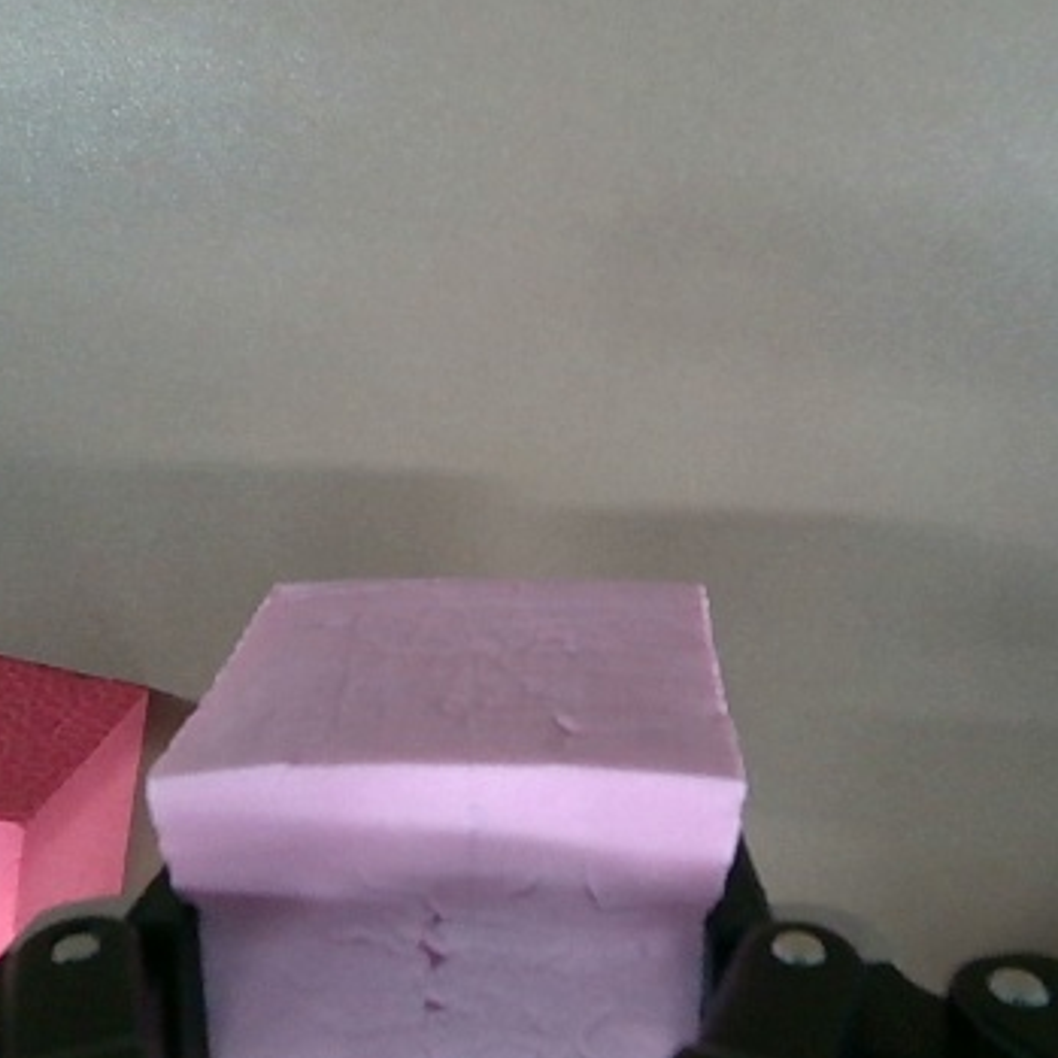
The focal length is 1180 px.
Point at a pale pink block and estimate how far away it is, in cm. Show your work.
Location: (398, 741)
Endpoints: (174, 744), (735, 744)
Apparent size = 735 - 174 = 561 px
Physical size ≈ 6.1 cm
Distance from the camera = focal length · physical size / apparent size = 1180 · 6.1 / 561 = 12.8 cm
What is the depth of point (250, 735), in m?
0.128
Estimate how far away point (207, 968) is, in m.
0.129
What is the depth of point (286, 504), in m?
0.253
